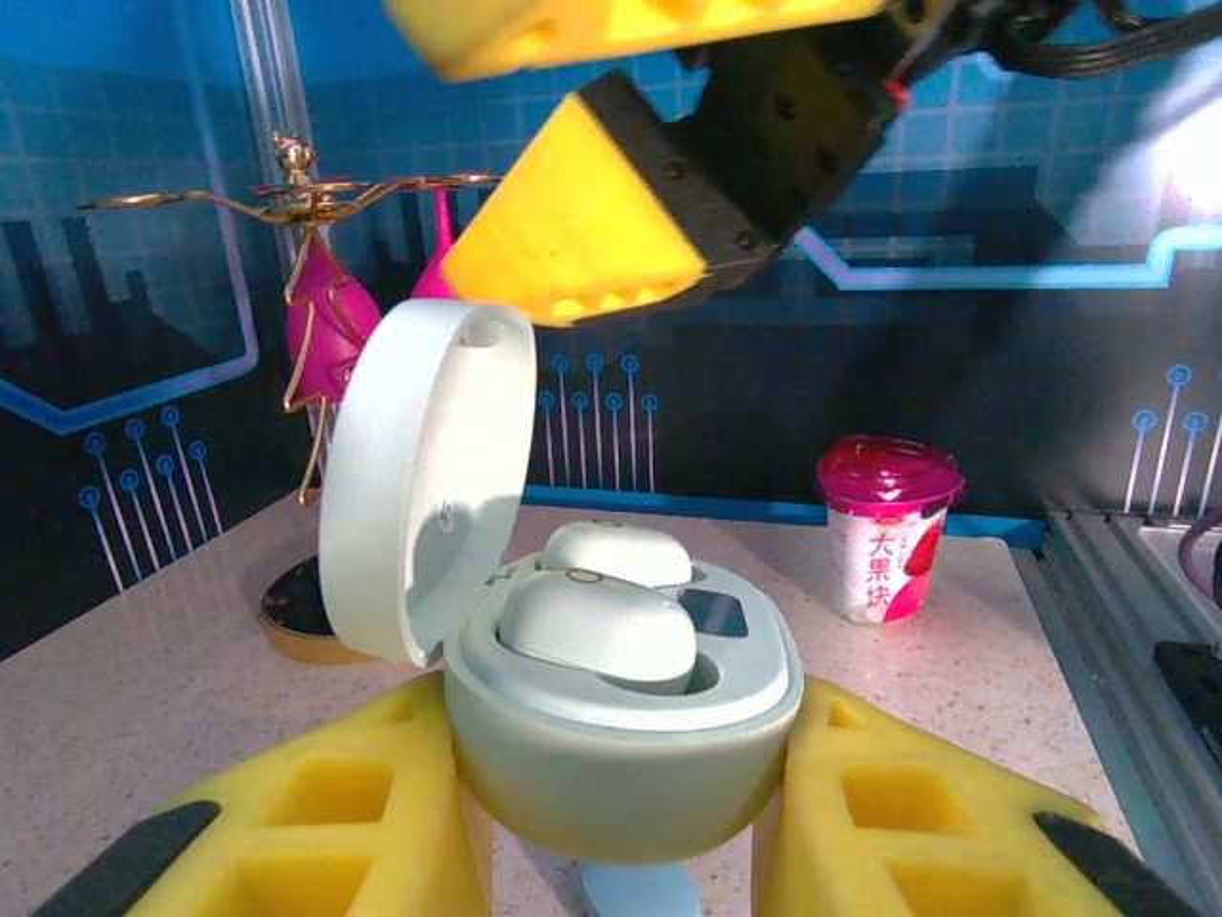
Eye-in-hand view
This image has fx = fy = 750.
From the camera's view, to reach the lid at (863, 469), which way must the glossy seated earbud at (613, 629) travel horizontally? right
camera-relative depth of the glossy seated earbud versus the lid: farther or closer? closer
